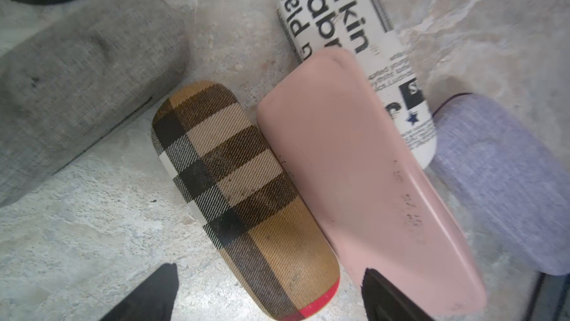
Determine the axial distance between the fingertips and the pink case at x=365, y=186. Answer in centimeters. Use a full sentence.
To be level with the pink case at x=365, y=186, the gripper must still advance 4cm.

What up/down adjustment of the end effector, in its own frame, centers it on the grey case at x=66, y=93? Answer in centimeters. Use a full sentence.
The up/down move of the end effector in its own frame that lines it up with the grey case at x=66, y=93 is 6cm up.

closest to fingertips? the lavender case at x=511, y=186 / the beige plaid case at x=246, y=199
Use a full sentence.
Checking the lavender case at x=511, y=186 against the beige plaid case at x=246, y=199, the one nearer my gripper is the beige plaid case.

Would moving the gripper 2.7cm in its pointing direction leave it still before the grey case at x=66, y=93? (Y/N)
Y.

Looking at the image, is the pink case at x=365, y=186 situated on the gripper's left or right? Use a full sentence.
Relative to my fingers, the pink case at x=365, y=186 is on my right.

